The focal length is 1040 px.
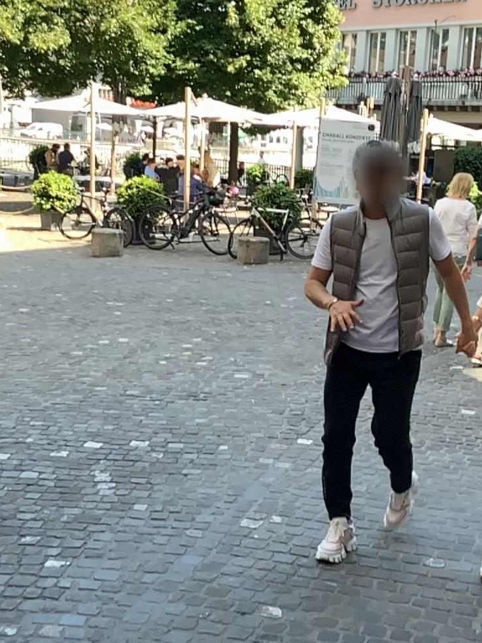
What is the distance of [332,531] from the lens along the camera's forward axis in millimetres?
4265

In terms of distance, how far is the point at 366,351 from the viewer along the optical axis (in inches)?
167

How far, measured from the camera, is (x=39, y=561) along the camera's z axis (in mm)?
4230

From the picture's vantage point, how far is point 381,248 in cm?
418

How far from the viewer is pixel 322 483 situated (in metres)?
4.42

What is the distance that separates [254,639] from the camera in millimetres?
3595
